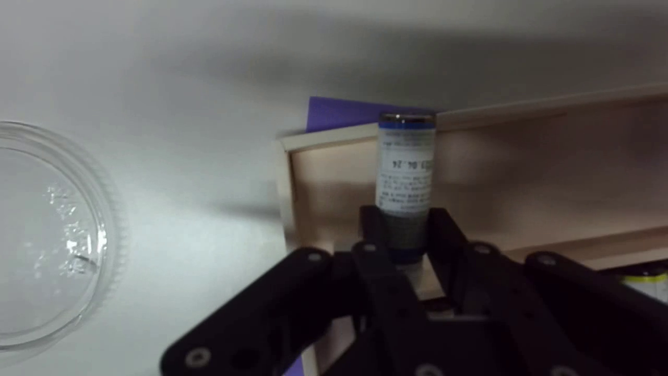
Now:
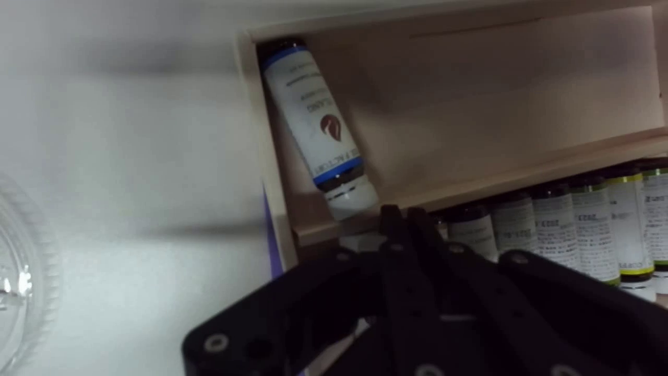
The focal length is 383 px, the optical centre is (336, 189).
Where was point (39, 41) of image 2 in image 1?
[148, 70]
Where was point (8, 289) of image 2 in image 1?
[89, 252]
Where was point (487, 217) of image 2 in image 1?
hidden
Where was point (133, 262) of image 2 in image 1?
[183, 255]
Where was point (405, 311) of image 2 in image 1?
on the gripper
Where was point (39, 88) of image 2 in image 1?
[141, 106]
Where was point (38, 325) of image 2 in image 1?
[104, 290]
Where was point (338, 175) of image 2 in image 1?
moved
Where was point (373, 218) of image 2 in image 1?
moved
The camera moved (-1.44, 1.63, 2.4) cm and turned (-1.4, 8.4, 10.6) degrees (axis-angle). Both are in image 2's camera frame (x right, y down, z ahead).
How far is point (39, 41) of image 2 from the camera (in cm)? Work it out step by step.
In image 1: (148, 70)
Lens distortion: small
Without the rotation = (148, 70) rotated by (1.4, -8.4, -10.6) degrees = (48, 94)
Shift in y = 94 - 41 = 53 px
Pixels from centre = 94 - 189 = -95 px
Depth = (focal length * move down - pixels from centre * move ahead) / shift = (383 * 1.63 - (-95) * 2.4) / 53 = (624.29 - (-228)) / 53 = 852.29 / 53 = 16.1 cm
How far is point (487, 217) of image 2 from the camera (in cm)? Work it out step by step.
In image 1: hidden, so can't triangulate
Estimated depth: about 19.4 cm
